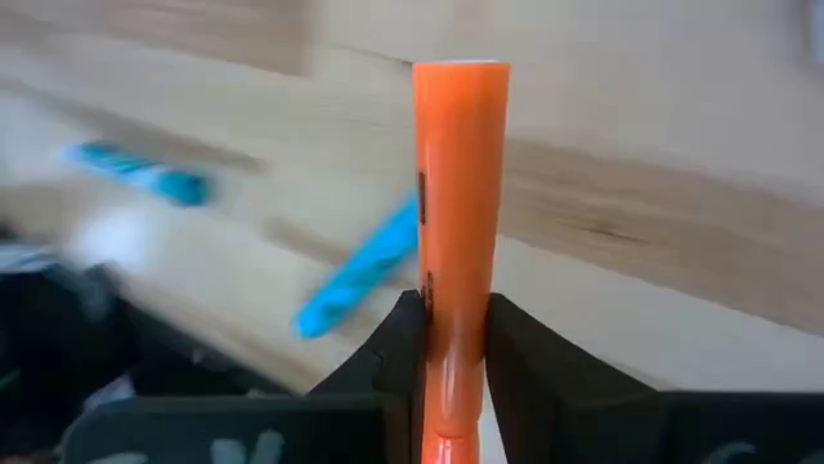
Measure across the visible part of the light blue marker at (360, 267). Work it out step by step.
Real size ≈ 1.7 cm
Opposite edges: (350, 257), (378, 285)
Size in pixels = √((378 - 350)² + (285 - 257)²) = 40 px
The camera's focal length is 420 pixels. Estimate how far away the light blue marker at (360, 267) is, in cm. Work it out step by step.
Depth = focal length × real size / size in pixels = 420 × 1.7 / 40 = 17.9 cm
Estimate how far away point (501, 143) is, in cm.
8.3
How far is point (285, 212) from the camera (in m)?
0.216
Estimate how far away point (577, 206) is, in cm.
14.9
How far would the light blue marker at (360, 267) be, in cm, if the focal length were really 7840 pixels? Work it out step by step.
Depth = focal length × real size / size in pixels = 7840 × 1.7 / 40 = 333.2 cm
